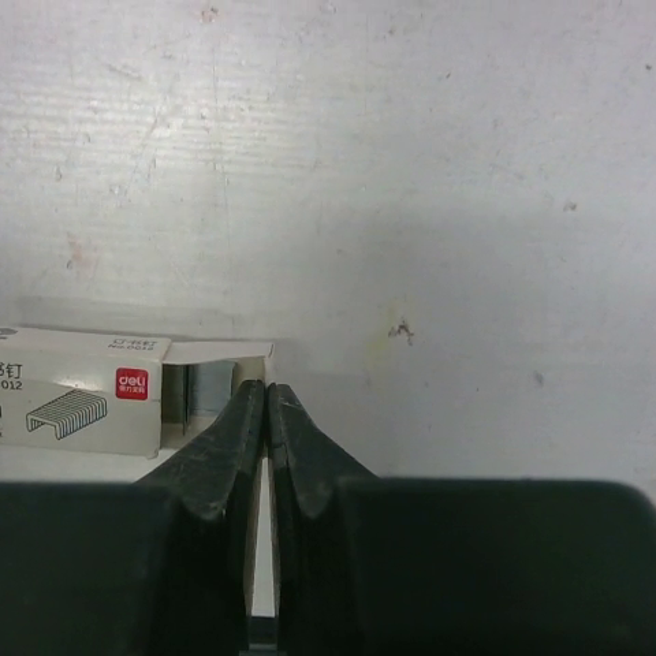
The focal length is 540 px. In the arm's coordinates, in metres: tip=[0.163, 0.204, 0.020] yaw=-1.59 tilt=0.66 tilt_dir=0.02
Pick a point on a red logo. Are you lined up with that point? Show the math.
Red logo: at (131, 381)
Going straight down, the gripper lands at: (267, 376)
Error right in the image ≈ -0.035 m
Error up in the image ≈ 0.004 m
Image right, in the arm's axes = (cos(yaw), sin(yaw)) = (cos(-1.59), sin(-1.59)) = (-0.019, -1.000)
Image up, in the arm's axes = (-sin(yaw), cos(yaw)) = (1.000, -0.019)
Move = error right × image right + error up × image up = -0.035 × (-0.019, -1.000) + 0.004 × (1.000, -0.019) = (0.005, 0.035) m
Goal = tip + move = (0.163, 0.204) + (0.005, 0.035) = (0.168, 0.239) m
Distance to move = √(0.005² + 0.035²) = 0.035 m
Lined up (within 0.02 m)? 0.035 ≥ 0.02, so no
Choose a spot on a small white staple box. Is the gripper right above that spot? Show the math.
Small white staple box: at (67, 390)
Going straight down, the gripper lands at: (267, 376)
Error right in the image ≈ -0.052 m
Error up in the image ≈ 0.002 m
Image right, in the arm's axes = (cos(yaw), sin(yaw)) = (cos(-1.59), sin(-1.59)) = (-0.019, -1.000)
Image up, in the arm's axes = (-sin(yaw), cos(yaw)) = (1.000, -0.019)
Move = error right × image right + error up × image up = -0.052 × (-0.019, -1.000) + 0.002 × (1.000, -0.019) = (0.003, 0.052) m
Goal = tip + move = (0.163, 0.204) + (0.003, 0.052) = (0.166, 0.256) m
Distance to move = √(0.003² + 0.052²) = 0.052 m
Lined up (within 0.02 m)? 0.052 ≥ 0.02, so no
